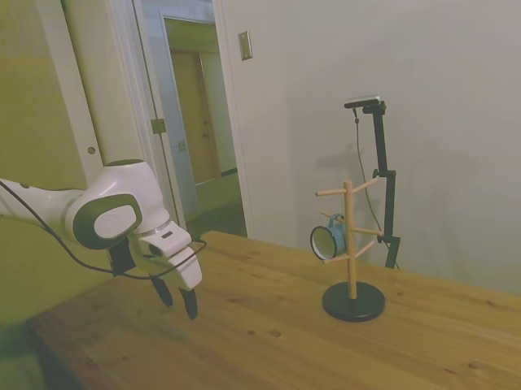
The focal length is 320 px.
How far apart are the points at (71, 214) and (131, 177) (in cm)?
11.0
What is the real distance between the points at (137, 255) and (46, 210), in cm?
20.3
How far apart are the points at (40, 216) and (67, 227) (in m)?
0.08
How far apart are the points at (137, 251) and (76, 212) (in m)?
0.15
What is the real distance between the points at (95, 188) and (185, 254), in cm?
19.2
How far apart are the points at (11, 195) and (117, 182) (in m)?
0.16
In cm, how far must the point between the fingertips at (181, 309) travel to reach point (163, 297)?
4.9
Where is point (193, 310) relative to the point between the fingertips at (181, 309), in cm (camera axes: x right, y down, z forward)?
3.5, -1.0, -3.7
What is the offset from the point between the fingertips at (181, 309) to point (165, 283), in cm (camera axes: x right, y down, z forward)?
-3.8, -5.4, 1.2
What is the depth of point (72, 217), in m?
0.51
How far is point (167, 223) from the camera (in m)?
0.62
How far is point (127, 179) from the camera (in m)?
0.56
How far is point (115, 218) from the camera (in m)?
0.52
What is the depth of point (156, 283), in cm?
70.7
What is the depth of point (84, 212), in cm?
50.0
